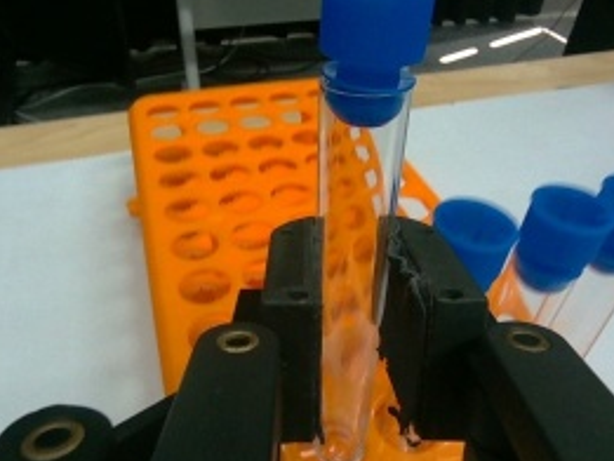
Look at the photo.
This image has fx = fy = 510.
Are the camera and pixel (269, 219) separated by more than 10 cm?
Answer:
Yes
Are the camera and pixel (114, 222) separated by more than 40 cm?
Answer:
No
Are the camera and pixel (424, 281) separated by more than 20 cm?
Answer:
No
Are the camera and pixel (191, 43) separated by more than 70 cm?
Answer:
Yes
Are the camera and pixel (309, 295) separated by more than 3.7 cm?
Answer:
Yes
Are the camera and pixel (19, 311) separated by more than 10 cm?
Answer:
Yes
